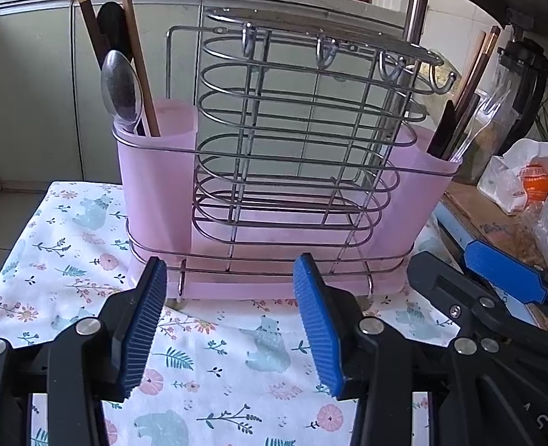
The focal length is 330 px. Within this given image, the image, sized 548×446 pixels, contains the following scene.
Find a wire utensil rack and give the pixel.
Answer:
(283, 146)

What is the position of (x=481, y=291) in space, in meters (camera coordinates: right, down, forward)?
(0.084, 0.030, 0.113)

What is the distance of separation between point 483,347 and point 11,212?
50.72 inches

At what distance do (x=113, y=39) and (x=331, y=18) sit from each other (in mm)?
920

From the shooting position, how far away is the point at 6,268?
253 mm

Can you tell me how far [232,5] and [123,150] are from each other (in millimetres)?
826

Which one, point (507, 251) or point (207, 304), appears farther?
point (507, 251)

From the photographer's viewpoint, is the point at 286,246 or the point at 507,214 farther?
the point at 507,214

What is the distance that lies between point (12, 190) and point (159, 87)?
740 millimetres

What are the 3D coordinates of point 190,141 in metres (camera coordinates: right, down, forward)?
(-0.054, -0.053, 0.206)

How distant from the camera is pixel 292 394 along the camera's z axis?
0.237m

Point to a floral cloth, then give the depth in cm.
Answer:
[207,388], 23.1 cm

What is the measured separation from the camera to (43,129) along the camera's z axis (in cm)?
87.0

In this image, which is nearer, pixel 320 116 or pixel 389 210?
pixel 389 210

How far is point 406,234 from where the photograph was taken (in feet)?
0.941

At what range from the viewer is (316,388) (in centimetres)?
24.7

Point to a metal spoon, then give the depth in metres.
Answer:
(120, 91), 0.172 metres

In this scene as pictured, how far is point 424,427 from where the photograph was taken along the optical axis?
220mm

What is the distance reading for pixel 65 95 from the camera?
824 mm

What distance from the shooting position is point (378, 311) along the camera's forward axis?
322mm
